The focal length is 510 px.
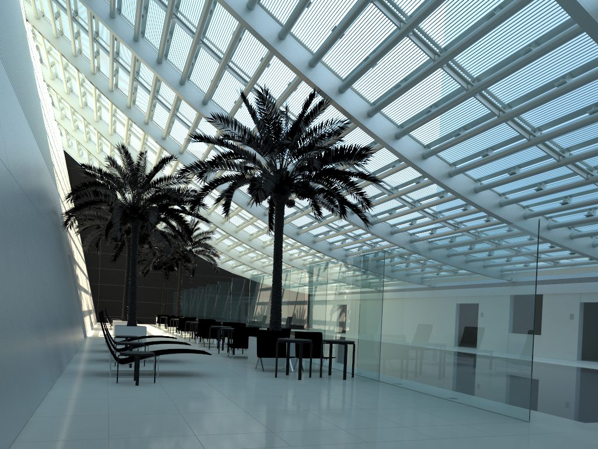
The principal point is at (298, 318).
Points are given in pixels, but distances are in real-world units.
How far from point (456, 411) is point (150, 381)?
199 inches

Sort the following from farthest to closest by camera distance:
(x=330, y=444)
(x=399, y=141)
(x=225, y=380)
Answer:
(x=399, y=141), (x=225, y=380), (x=330, y=444)

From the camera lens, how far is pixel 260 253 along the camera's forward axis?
1376 inches

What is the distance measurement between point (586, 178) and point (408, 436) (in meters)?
9.77

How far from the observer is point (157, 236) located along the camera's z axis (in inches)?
843

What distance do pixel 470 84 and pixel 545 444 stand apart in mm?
8328

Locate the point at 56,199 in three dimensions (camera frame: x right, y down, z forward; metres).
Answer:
(-8.53, -4.23, 17.91)

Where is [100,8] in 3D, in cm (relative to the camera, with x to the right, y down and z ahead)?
(-644, -1008, 1653)

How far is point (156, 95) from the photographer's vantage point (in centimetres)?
2057

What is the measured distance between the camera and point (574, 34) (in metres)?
8.40

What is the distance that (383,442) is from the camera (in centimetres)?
521

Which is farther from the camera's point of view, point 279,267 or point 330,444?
point 279,267

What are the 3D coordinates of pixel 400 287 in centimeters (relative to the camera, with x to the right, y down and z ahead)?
(194, -61, 967)

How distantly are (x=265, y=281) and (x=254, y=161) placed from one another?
6019mm

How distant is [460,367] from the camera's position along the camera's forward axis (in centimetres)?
796

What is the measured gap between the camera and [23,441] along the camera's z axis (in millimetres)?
4632

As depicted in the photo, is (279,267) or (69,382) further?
(279,267)

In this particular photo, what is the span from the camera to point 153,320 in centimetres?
4131

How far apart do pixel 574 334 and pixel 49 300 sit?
1855cm

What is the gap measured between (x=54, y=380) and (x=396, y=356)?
599cm

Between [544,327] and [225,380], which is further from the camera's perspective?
[544,327]

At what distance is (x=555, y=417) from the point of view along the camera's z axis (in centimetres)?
727

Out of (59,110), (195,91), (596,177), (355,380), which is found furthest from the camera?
(59,110)
